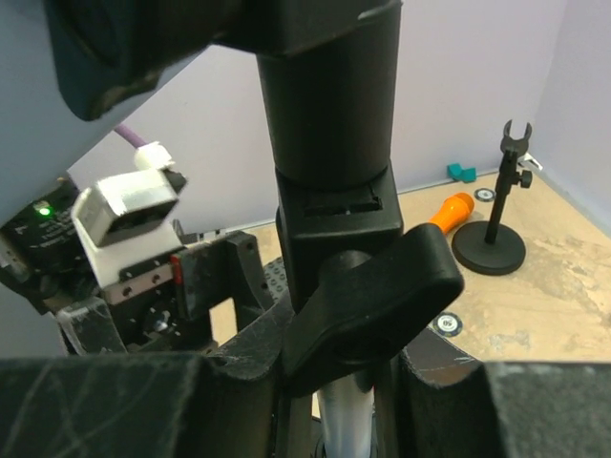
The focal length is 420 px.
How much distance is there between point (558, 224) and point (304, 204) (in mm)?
713

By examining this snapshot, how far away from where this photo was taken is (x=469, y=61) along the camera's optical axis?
701mm

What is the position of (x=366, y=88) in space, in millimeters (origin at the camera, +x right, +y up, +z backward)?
(13, 30, -87)

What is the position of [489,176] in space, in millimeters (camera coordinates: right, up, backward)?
(364, 103, -788)

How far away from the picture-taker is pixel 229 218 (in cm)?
79.9

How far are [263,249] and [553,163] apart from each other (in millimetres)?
591

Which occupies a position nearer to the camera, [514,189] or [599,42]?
[599,42]

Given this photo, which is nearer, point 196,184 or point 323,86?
point 323,86

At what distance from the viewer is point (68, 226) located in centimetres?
28.9

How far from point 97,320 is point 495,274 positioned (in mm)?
545

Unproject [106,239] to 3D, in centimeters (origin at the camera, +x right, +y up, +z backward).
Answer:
(-11.2, -0.6, -24.6)

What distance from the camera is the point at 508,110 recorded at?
78.1cm

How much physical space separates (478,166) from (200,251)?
737 mm

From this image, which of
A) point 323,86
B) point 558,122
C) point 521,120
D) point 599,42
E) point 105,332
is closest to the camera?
point 323,86

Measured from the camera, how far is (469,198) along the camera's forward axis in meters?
0.69

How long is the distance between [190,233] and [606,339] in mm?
689

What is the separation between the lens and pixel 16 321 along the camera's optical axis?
0.65 m

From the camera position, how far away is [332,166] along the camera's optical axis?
9.8cm

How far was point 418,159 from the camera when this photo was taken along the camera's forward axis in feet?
2.66

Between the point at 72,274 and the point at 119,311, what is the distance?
77mm

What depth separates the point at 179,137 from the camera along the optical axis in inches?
26.68

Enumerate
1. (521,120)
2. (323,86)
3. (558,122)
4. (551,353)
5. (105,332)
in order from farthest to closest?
(521,120)
(558,122)
(551,353)
(105,332)
(323,86)

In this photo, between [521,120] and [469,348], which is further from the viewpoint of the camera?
[521,120]
